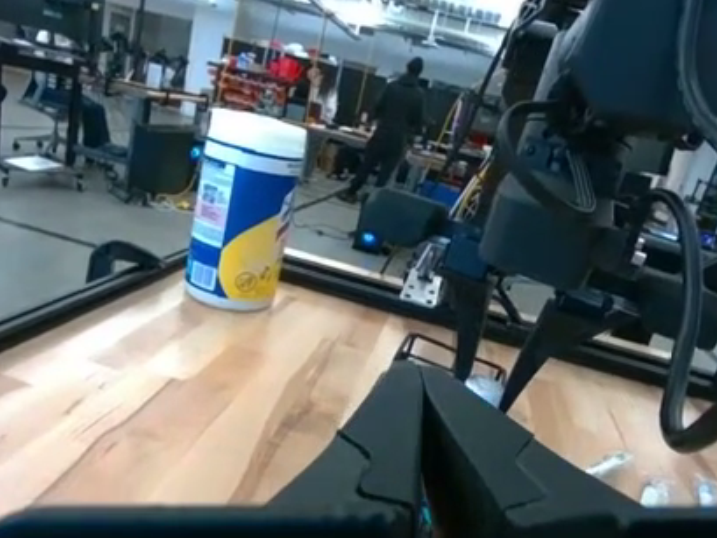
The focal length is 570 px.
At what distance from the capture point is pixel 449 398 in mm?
90

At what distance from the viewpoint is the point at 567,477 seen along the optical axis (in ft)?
0.209

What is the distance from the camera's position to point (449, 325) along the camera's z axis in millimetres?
827

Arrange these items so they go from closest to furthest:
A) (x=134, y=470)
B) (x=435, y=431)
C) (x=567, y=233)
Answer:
(x=435, y=431)
(x=567, y=233)
(x=134, y=470)

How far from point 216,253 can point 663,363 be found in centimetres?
66.0

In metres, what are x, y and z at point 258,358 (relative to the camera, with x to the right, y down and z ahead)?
(-0.104, 0.094, 0.590)

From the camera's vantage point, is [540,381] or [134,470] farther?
[540,381]

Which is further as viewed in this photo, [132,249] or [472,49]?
[472,49]

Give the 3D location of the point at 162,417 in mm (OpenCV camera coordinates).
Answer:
(-156, 119, 450)

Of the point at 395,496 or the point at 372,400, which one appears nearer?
the point at 395,496

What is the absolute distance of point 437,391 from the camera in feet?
0.308

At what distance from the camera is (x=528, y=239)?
0.262 metres

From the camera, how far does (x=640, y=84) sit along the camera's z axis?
219mm

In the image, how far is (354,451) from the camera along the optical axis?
7.0cm

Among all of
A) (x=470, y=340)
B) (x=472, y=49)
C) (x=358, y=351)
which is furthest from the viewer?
(x=472, y=49)

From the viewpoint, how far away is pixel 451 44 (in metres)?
4.939

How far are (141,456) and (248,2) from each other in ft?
17.046

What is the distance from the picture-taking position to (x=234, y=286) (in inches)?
26.90

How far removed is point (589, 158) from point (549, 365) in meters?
0.566

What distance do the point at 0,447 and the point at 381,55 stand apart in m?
5.024

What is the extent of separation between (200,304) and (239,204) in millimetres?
132

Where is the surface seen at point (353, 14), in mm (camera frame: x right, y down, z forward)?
(-42, -2179, 4946)

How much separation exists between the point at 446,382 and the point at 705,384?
814 mm
